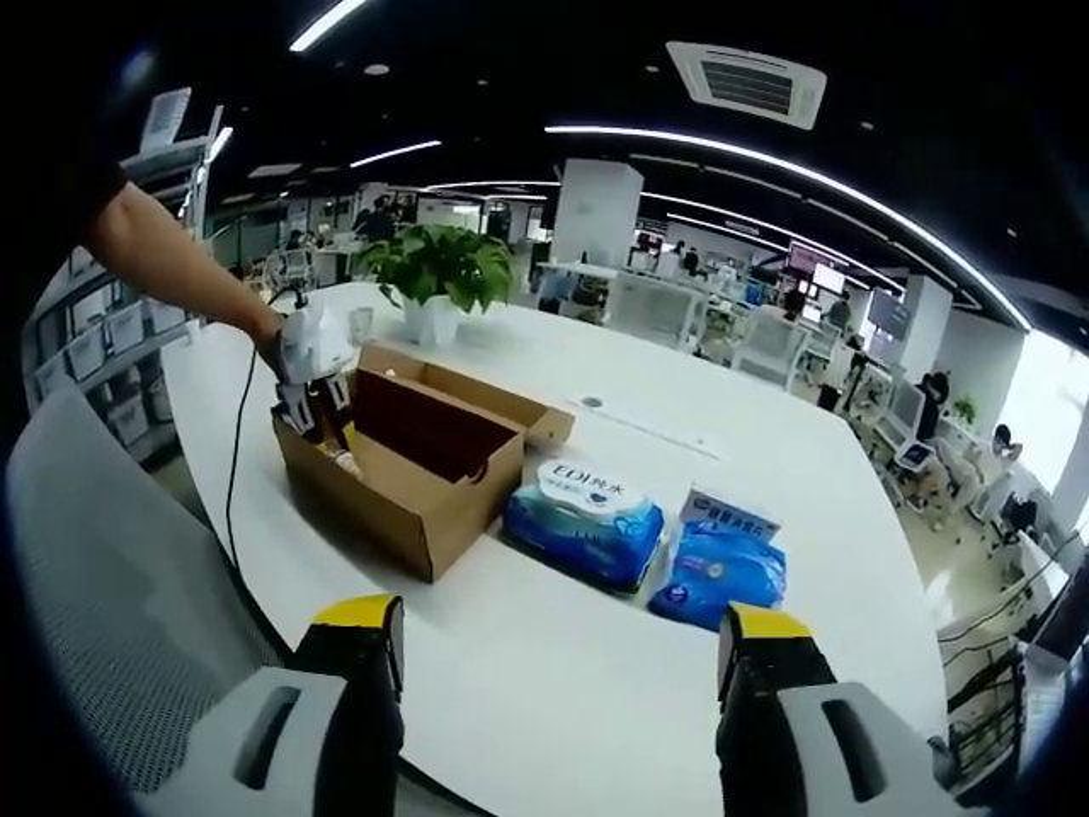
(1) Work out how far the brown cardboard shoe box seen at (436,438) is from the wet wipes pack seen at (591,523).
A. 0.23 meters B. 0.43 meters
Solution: A
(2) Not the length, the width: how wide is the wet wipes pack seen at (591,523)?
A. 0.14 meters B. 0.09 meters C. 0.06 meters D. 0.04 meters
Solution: A
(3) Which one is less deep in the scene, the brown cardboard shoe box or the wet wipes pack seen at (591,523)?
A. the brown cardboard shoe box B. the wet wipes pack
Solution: B
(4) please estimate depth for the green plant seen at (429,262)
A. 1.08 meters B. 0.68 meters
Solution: B
